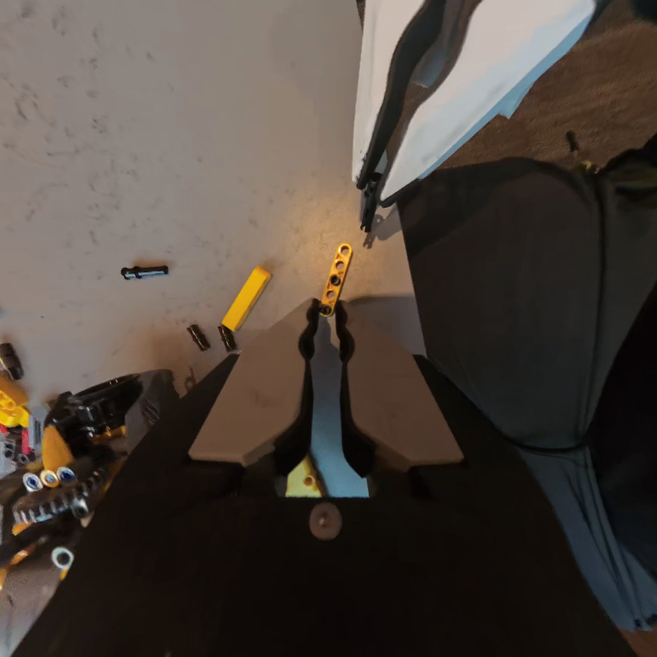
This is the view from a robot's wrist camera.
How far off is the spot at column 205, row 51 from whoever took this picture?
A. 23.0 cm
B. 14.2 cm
B
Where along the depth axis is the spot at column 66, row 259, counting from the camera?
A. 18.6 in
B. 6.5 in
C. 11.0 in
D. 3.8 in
B
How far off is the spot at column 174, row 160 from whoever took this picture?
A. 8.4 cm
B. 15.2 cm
B
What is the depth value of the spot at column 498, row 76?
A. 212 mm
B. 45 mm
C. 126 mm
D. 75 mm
D
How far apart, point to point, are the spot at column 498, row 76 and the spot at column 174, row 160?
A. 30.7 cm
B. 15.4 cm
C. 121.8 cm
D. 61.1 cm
B
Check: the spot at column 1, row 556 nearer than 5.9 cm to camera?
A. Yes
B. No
B
